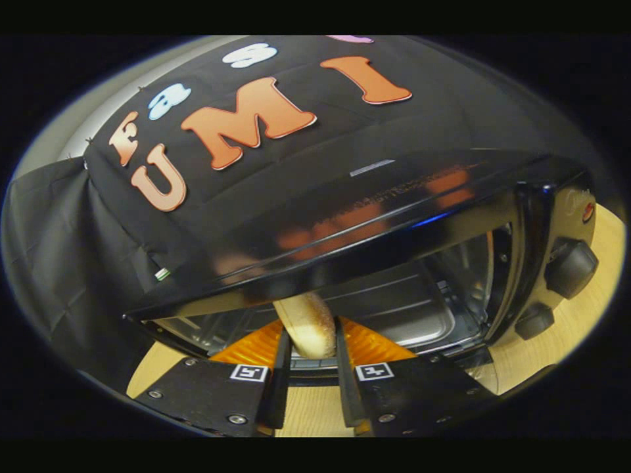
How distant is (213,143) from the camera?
519mm

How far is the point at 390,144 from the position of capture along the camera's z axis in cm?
49.8

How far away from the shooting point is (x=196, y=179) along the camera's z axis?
0.58 metres

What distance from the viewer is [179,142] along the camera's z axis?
1.689 feet

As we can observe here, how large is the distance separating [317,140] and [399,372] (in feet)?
1.87

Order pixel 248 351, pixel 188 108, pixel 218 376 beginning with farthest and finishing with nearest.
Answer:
pixel 188 108 > pixel 248 351 > pixel 218 376

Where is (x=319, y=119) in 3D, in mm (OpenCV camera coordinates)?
(12, -355, 476)

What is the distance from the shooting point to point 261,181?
0.58 m

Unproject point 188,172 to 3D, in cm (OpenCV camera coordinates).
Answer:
(-41.5, -24.4, 57.1)

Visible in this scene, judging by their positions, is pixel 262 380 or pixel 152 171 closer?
pixel 262 380

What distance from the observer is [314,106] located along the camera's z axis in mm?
456

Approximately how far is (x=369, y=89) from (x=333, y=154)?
25.0 cm

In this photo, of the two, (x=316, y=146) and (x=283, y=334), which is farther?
(x=316, y=146)

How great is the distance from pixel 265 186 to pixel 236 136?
0.640 ft

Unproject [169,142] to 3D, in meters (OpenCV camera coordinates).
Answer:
(-0.488, -0.365, 0.510)

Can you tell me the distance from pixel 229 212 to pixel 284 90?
460 millimetres

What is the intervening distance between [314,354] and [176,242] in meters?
0.84

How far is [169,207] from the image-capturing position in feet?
2.10

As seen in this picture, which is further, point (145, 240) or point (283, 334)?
point (145, 240)

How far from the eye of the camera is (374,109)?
1.474 ft

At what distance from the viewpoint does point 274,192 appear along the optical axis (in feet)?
1.95

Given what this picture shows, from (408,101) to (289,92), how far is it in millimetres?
326

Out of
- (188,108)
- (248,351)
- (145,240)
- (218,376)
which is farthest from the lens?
(145,240)
